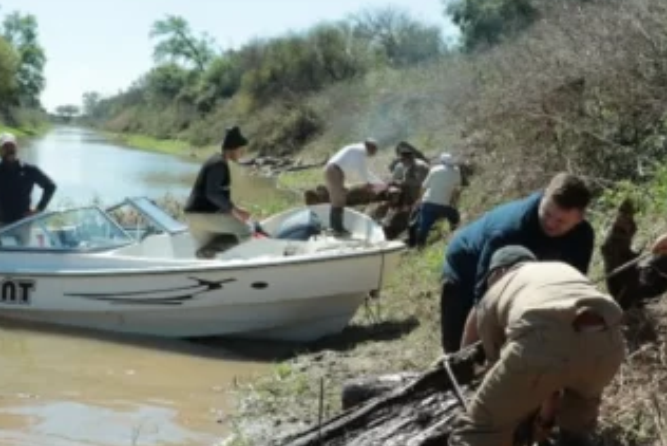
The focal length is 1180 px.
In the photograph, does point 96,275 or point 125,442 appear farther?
point 96,275

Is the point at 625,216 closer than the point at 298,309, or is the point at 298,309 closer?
the point at 625,216

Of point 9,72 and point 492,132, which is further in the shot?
point 9,72

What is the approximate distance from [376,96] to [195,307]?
2985 centimetres

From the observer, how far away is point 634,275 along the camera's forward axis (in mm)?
7033

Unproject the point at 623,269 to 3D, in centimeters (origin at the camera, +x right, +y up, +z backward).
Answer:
(170, -27, -680)

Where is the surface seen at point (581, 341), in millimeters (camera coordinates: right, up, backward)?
(1040, -498, -4876)

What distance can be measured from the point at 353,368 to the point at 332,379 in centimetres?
40

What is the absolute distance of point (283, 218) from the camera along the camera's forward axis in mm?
14409

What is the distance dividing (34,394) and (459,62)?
2209 cm

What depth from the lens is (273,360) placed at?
11275 millimetres

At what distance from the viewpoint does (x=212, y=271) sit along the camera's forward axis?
11.4 meters

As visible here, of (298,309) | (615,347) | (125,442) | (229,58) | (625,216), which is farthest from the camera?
(229,58)

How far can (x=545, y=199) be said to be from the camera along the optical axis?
5716 millimetres

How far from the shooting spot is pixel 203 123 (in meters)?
72.0

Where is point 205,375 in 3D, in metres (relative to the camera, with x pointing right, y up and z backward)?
(-1.10, -1.34, -10.65)

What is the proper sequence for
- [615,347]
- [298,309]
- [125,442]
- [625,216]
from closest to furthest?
[615,347] < [625,216] < [125,442] < [298,309]

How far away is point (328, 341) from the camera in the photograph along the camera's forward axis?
1158 centimetres

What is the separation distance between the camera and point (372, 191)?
1716cm

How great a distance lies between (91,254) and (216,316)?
5.21ft

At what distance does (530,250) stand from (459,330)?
0.88m

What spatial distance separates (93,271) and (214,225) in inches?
49.2

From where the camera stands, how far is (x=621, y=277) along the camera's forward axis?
7044 mm
